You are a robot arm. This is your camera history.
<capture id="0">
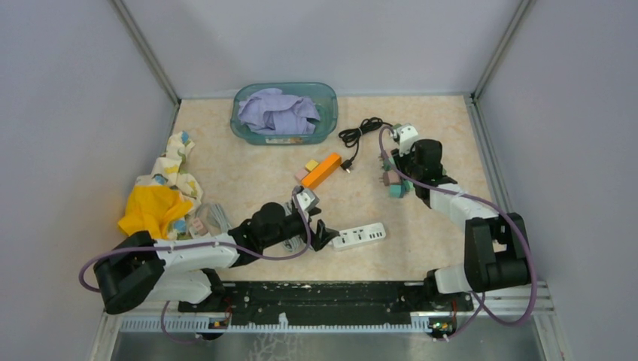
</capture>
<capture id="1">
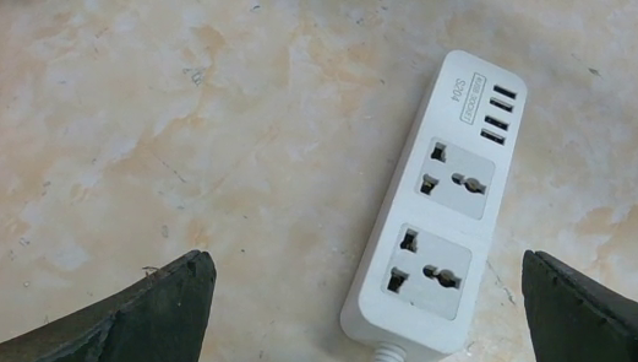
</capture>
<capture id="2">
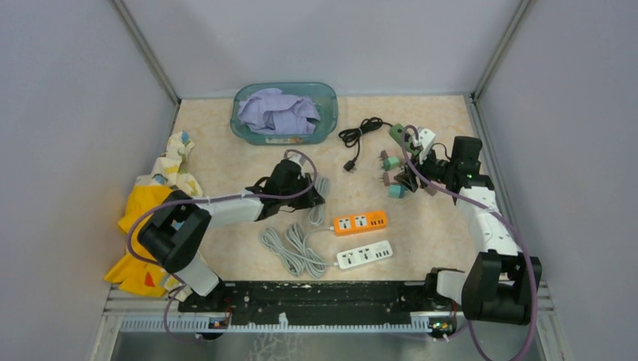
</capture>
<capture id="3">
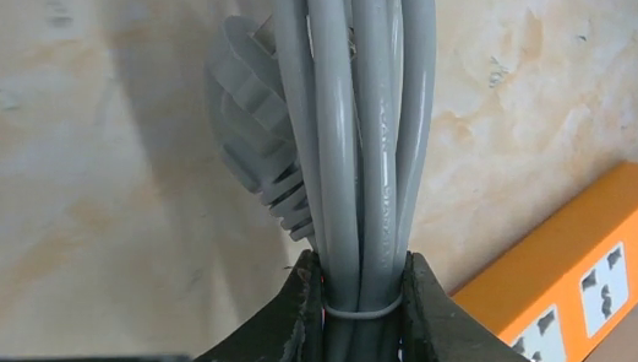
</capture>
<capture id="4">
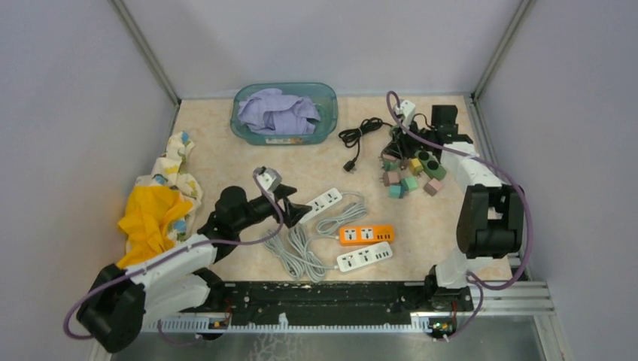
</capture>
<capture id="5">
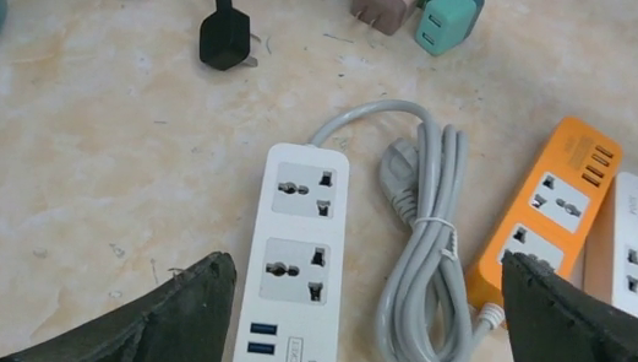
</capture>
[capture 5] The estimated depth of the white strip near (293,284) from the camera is 26.9 cm.
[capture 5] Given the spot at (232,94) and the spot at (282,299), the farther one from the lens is the spot at (232,94).
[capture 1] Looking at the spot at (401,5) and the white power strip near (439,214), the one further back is the spot at (401,5).
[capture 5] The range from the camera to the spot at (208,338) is 12.7 cm.
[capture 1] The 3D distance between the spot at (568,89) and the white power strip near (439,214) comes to 15.2 cm.
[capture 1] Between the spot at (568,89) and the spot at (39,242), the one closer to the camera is the spot at (39,242).
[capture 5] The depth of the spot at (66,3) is 39.5 cm.
